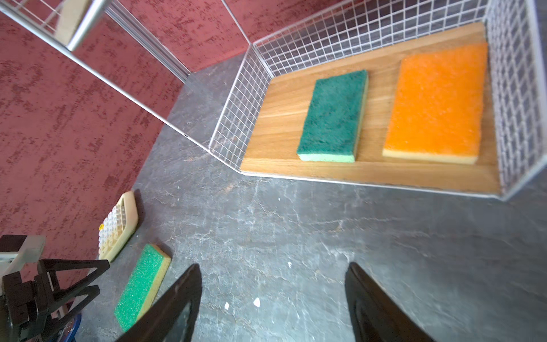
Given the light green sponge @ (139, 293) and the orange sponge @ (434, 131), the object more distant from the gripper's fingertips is the light green sponge.
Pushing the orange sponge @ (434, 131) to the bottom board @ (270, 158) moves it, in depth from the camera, farther
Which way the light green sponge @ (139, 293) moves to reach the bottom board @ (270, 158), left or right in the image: right.
